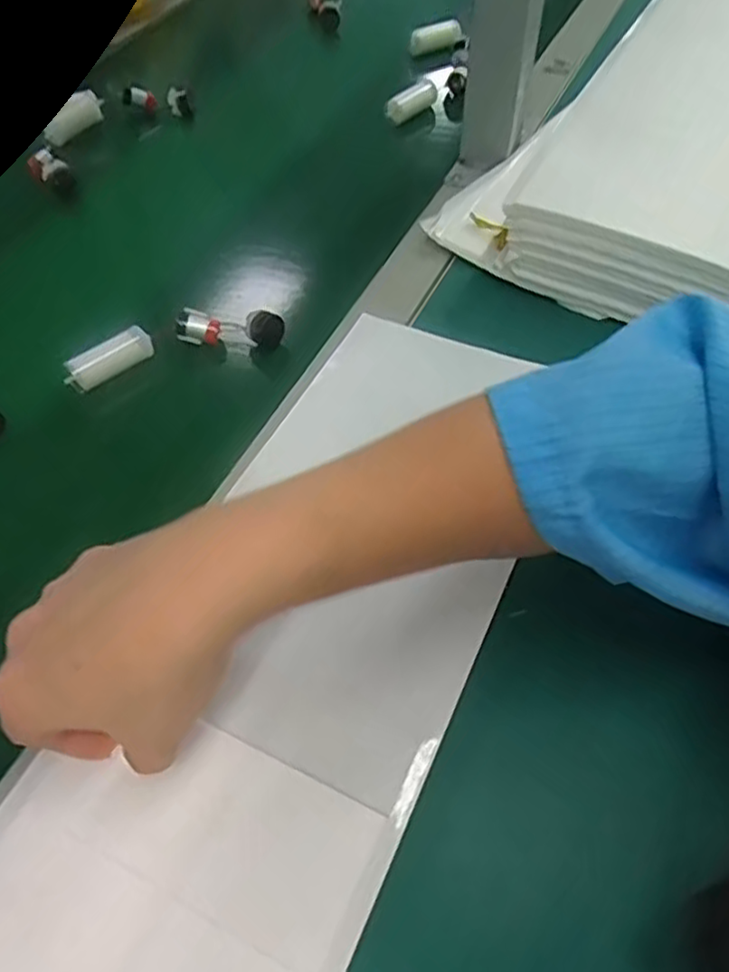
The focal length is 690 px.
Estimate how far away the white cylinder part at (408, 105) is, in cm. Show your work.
Opposite edges: (386, 117), (436, 87)
Real size ≈ 5.0 cm
Size in pixels = √((436 - 386)² + (117 - 87)²) = 58 px
Depth = focal length × real size / size in pixels = 690 × 5.0 / 58 = 59.5 cm
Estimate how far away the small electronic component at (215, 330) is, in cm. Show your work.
Opposite edges: (175, 321), (284, 333)
Real size ≈ 7.1 cm
Size in pixels = √((284 - 175)² + (333 - 321)²) = 110 px
Depth = focal length × real size / size in pixels = 690 × 7.1 / 110 = 44.5 cm
